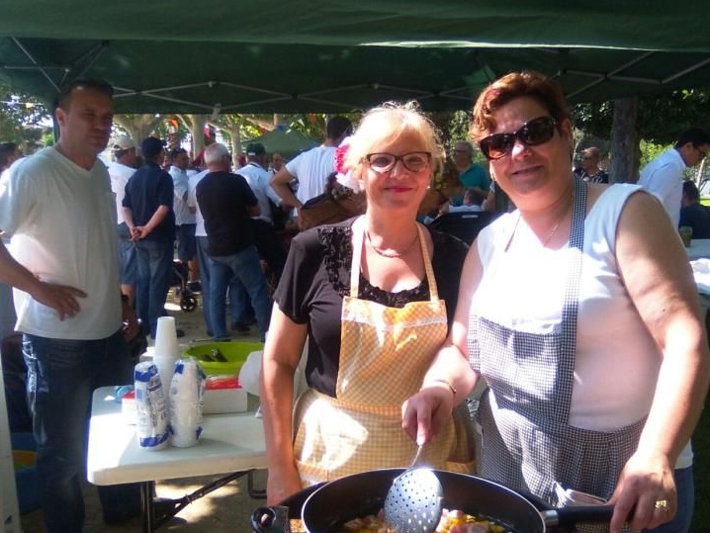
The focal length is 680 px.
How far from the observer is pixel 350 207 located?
10.6ft

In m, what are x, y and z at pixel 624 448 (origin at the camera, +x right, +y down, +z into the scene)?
(0.55, 0.37, 1.37)

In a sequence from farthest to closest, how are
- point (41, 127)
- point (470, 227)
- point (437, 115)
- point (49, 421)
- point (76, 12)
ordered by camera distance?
1. point (41, 127)
2. point (437, 115)
3. point (470, 227)
4. point (49, 421)
5. point (76, 12)

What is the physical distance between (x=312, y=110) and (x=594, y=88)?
7.54 ft

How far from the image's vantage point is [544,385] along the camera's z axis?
1.37m

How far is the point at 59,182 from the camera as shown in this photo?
250 cm

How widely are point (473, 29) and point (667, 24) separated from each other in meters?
0.64

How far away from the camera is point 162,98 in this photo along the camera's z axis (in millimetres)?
5271

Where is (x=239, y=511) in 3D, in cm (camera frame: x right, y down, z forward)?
(-56, 120, 331)

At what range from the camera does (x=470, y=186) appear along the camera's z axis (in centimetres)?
779

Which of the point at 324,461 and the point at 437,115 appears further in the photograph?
the point at 437,115

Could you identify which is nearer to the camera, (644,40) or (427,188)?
(427,188)

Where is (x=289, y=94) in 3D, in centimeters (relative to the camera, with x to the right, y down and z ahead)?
(-51, -133, 535)

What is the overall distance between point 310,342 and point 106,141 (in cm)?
139

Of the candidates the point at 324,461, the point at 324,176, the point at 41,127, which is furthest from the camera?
the point at 41,127

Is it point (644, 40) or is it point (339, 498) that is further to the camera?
point (644, 40)

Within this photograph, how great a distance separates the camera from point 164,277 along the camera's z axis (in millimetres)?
6277

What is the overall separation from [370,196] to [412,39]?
2.42ft

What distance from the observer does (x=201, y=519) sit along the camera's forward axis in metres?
3.23

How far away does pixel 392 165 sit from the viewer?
63.1 inches

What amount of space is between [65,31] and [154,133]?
90.1 feet

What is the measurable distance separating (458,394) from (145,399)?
847 millimetres

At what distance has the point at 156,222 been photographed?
20.0 ft
